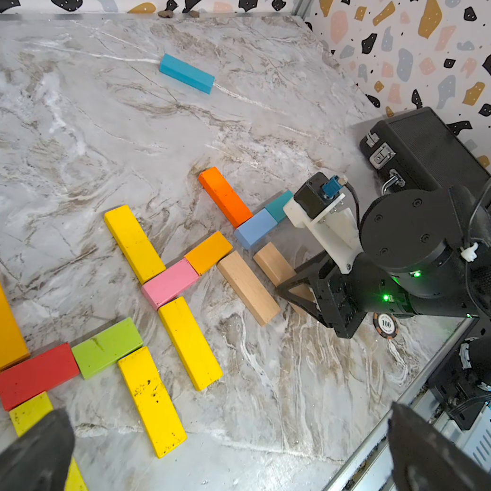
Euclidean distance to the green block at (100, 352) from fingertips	0.247 m.
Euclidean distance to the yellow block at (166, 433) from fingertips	0.234 m.
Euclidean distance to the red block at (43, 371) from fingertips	0.254 m.
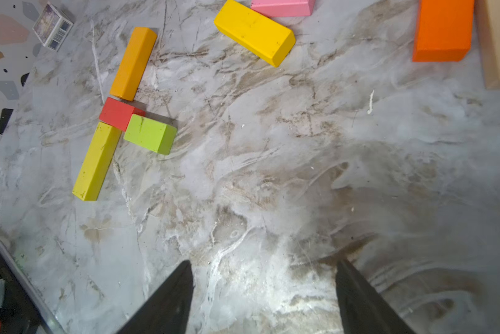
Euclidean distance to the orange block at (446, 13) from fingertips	0.189 m.
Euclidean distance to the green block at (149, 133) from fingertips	0.194 m.
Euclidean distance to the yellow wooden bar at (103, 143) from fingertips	0.260 m.
